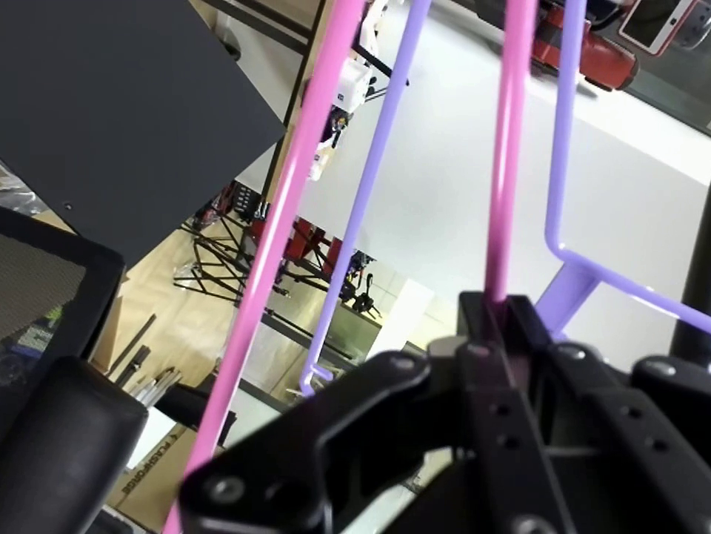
### What distance is the spot at pixel (129, 296) from the camera at?
10.2 feet

### So which is further, the spot at pixel (128, 297) or the spot at pixel (350, 129)?
The spot at pixel (128, 297)

### Estimate the real-world distance between the spot at pixel (484, 413) and the spot at pixel (128, 297).
10.7 feet

### what depth is the spot at pixel (484, 413) at
0.3 feet

